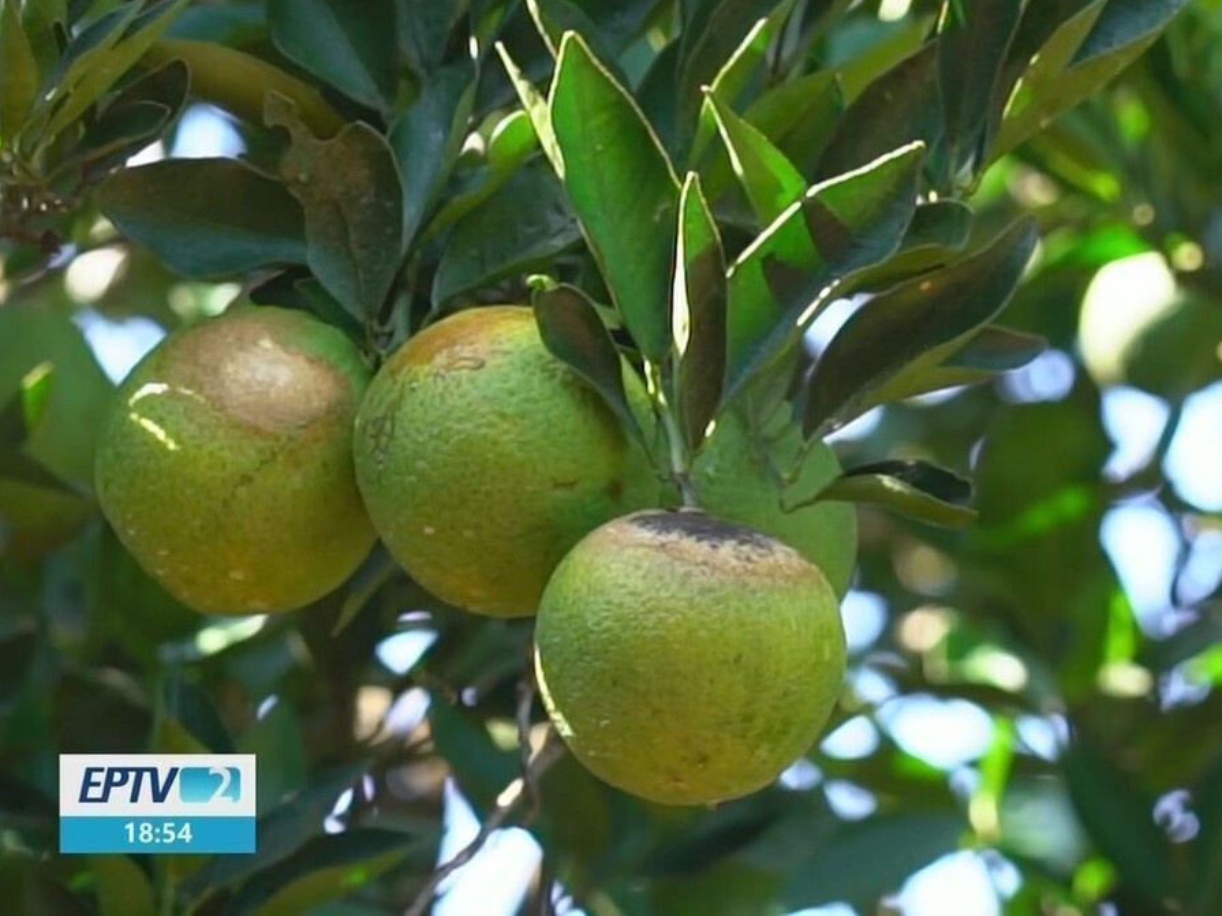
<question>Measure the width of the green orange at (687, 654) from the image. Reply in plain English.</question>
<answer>The green orange at (687, 654) is roughly 6.9 centimetres across.</answer>
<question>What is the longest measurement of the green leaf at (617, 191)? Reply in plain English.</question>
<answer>The object referred to as the green leaf at (617, 191) is roughly 7.7 centimetres long.</answer>
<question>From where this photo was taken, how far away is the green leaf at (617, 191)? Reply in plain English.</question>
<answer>From the lens, the green leaf at (617, 191) is about 78.5 centimetres away.</answer>
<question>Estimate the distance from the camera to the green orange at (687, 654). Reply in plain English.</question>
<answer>The distance from the camera to the green orange at (687, 654) is 73.7 centimetres.</answer>
